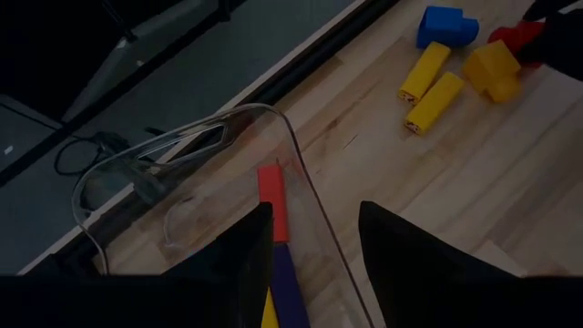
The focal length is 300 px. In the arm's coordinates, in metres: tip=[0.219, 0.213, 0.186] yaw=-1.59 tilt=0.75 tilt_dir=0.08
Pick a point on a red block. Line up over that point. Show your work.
Red block: pixel (270, 174)
Going straight down, the gripper lands at: (323, 262)
Gap right in the image ≈ -0.050 m
Gap up in the image ≈ 0.083 m
Image right, in the arm's axes = (cos(yaw), sin(yaw)) = (cos(-1.59), sin(-1.59)) = (-0.019, -1.000)
Image up, in the arm's axes = (-sin(yaw), cos(yaw)) = (1.000, -0.019)
Move = gap right * image right + gap up * image up = -0.050 * (-0.019, -1.000) + 0.083 * (1.000, -0.019) = (0.084, 0.048) m
Goal = tip + move = (0.219, 0.213) + (0.084, 0.048) = (0.303, 0.261) m
Distance to move = sqrt(0.084^2 + 0.048^2) = 0.097 m
Lined up already (within 0.02 m)? 0.097 >= 0.02, so no
